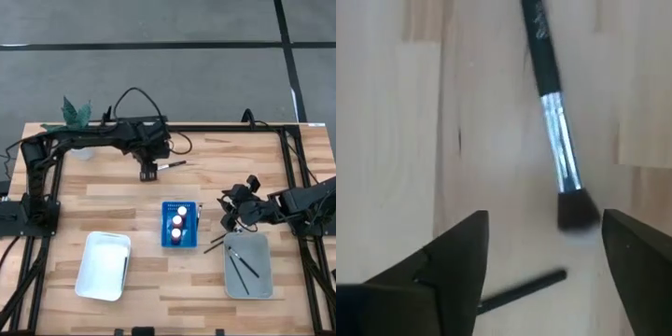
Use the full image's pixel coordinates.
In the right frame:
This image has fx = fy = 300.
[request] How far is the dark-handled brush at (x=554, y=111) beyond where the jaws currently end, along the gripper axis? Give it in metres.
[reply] 0.048
